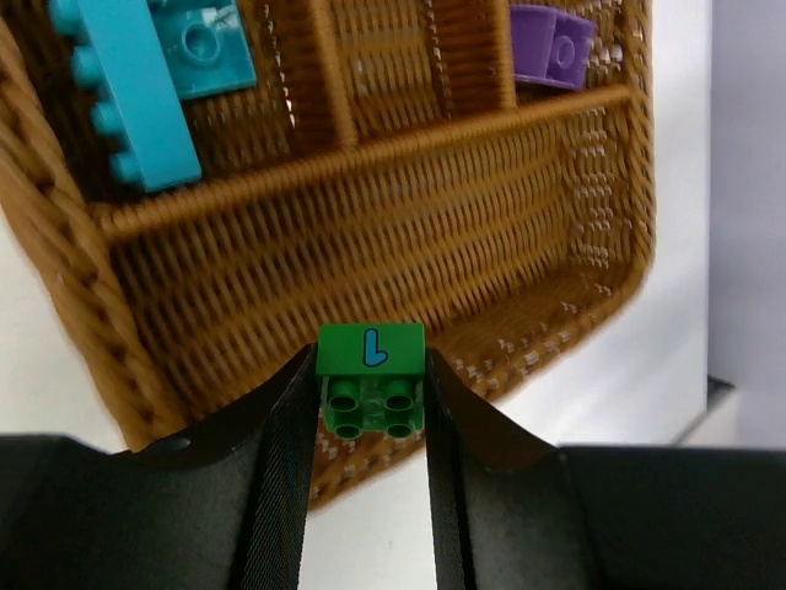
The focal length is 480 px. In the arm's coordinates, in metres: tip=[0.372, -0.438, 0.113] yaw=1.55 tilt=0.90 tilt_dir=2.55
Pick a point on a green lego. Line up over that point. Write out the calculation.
Green lego: pixel (370, 363)
Where the gripper would land: (372, 355)
Gap right in the image ≈ -0.009 m
Gap up in the image ≈ 0.002 m
Image right, in the arm's axes = (cos(yaw), sin(yaw)) = (cos(1.55), sin(1.55)) = (0.021, 1.000)
Image up, in the arm's axes = (-sin(yaw), cos(yaw)) = (-1.000, 0.021)
Move = gap right × image right + gap up × image up = -0.009 × (0.021, 1.000) + 0.002 × (-1.000, 0.021) = (-0.002, -0.009) m
Goal = tip + move = (0.372, -0.438) + (-0.002, -0.009) = (0.370, -0.447) m
Distance to move = √((-0.002)² + (-0.009)²) = 0.009 m
Lined up to begin with (within 0.02 m)? 0.009 < 0.02, so yes
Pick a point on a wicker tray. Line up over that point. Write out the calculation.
Wicker tray: pixel (381, 184)
Where the gripper would land: (372, 355)
Gap right in the image ≈ 0.057 m
Gap up in the image ≈ 0.058 m
Image right, in the arm's axes = (cos(yaw), sin(yaw)) = (cos(1.55), sin(1.55)) = (0.021, 1.000)
Image up, in the arm's axes = (-sin(yaw), cos(yaw)) = (-1.000, 0.021)
Move = gap right × image right + gap up × image up = 0.057 × (0.021, 1.000) + 0.058 × (-1.000, 0.021) = (-0.057, 0.058) m
Goal = tip + move = (0.372, -0.438) + (-0.057, 0.058) = (0.315, -0.380) m
Distance to move = √((-0.057)² + 0.058²) = 0.081 m
Lined up to begin with (within 0.02 m)? 0.081 ≥ 0.02, so no
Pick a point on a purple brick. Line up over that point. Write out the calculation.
Purple brick: pixel (553, 39)
Where the gripper would land: (372, 355)
Gap right in the image ≈ 0.128 m
Gap up in the image ≈ 0.129 m
Image right, in the arm's axes = (cos(yaw), sin(yaw)) = (cos(1.55), sin(1.55)) = (0.021, 1.000)
Image up, in the arm's axes = (-sin(yaw), cos(yaw)) = (-1.000, 0.021)
Move = gap right × image right + gap up × image up = 0.128 × (0.021, 1.000) + 0.129 × (-1.000, 0.021) = (-0.126, 0.131) m
Goal = tip + move = (0.372, -0.438) + (-0.126, 0.131) = (0.246, -0.307) m
Distance to move = √((-0.126)² + 0.131²) = 0.182 m
Lined up to begin with (within 0.02 m)? 0.182 ≥ 0.02, so no
